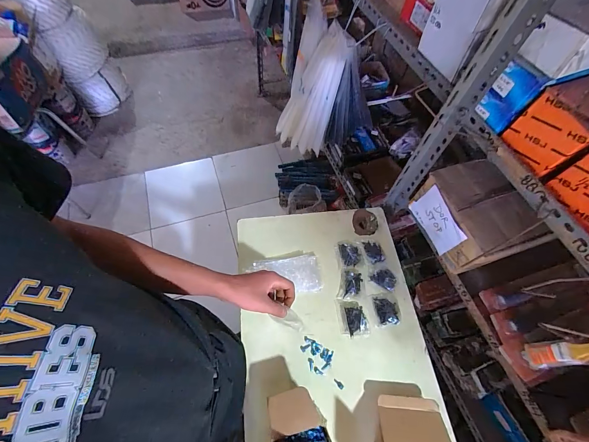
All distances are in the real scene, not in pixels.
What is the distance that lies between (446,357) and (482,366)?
8.5 centimetres

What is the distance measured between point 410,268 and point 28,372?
2.882 feet

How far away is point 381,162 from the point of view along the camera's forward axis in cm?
106.7

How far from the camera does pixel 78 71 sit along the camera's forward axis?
170.8 centimetres

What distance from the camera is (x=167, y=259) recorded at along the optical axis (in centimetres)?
44.8

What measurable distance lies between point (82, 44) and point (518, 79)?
6.865 ft

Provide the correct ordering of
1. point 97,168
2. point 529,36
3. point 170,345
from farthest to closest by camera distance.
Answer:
1. point 97,168
2. point 529,36
3. point 170,345

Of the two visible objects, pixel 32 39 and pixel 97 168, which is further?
pixel 97 168

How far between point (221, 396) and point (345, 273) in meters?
0.387

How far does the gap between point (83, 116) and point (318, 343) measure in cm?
209.3

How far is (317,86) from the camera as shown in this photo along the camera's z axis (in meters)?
0.861

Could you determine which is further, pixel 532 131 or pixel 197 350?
pixel 532 131

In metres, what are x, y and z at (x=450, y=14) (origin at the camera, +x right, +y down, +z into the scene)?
(0.281, -0.372, 0.520)

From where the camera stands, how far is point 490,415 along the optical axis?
0.741 metres

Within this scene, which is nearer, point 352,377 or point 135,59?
point 352,377

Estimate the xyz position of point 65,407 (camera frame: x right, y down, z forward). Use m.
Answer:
(-0.143, 0.116, 0.180)

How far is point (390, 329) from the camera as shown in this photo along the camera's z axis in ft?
2.096

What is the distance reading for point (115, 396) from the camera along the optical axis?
216 millimetres

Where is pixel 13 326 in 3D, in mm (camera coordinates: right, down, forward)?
(-157, 59, 160)

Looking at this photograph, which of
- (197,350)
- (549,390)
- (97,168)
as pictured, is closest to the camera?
(197,350)

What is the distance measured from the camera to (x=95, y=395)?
200 millimetres

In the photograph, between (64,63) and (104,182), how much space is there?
2.253ft

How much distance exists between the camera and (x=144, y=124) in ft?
6.487
